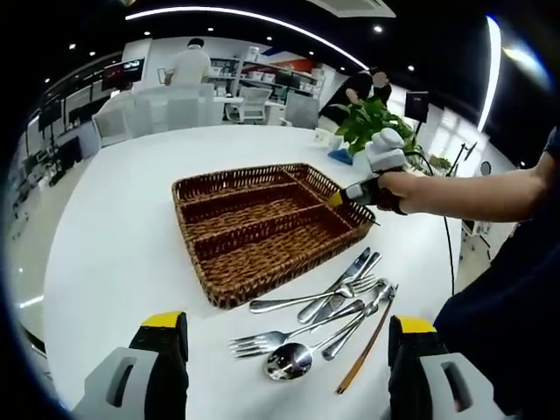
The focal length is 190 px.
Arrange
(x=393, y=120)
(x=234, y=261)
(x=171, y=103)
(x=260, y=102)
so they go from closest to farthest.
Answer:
(x=234, y=261) → (x=393, y=120) → (x=171, y=103) → (x=260, y=102)

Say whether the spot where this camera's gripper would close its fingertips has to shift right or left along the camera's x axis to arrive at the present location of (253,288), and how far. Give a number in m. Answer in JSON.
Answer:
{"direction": "left", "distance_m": 0.041}

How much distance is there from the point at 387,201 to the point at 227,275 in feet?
0.948

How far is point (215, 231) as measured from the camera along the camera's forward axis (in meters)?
0.291

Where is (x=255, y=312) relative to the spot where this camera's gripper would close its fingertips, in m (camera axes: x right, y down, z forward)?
(-0.042, 0.059, 0.089)

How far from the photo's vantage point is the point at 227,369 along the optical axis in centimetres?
14.9

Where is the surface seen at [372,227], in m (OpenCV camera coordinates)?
(0.203, 0.004, 0.426)

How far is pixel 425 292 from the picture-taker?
0.987ft

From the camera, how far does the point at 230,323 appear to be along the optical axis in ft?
0.637

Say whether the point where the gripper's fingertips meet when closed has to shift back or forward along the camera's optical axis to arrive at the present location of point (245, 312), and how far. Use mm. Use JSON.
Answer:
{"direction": "forward", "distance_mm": 86}

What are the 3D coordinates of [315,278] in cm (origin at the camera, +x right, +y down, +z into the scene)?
(3.9, 8.2, 27.9)

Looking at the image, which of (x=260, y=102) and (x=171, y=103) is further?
(x=260, y=102)

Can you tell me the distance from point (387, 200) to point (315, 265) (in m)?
0.171

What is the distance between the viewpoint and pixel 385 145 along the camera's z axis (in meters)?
0.257

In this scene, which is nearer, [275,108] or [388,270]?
[388,270]

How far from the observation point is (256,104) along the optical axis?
2.173m

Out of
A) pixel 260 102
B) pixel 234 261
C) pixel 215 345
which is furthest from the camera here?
pixel 260 102

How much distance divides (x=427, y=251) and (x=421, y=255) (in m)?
0.049

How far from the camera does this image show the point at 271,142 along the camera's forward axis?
0.750 m

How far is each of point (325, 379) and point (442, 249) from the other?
550mm

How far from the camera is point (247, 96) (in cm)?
199.6

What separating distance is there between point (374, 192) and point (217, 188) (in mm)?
310

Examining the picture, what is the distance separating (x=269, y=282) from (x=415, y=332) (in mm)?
181

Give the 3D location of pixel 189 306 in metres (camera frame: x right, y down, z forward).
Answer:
(-0.127, 0.102, 0.192)

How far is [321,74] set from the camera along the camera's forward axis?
3.843 metres

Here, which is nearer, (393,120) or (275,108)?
(393,120)

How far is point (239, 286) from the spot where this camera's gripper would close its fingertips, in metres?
0.080
